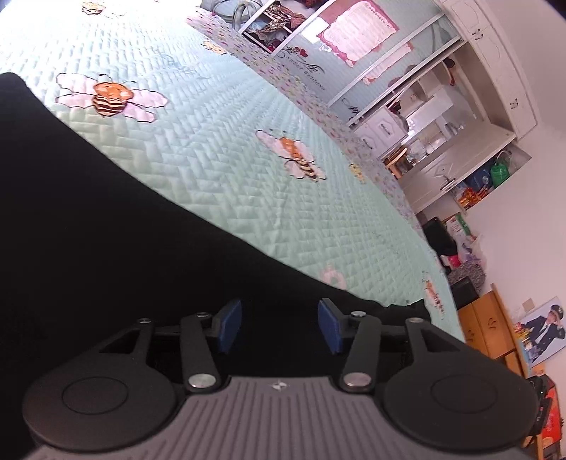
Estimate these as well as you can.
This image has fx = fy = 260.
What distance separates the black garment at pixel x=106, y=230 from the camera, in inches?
5.4 in

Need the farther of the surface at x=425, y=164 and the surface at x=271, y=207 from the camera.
the surface at x=425, y=164

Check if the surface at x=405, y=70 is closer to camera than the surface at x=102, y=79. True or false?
false

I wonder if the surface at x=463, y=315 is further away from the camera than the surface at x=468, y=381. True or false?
true

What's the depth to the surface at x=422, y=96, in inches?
86.1 in

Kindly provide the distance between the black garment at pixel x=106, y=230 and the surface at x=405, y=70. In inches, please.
102.8 in

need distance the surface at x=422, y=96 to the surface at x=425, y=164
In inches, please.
37.7 in

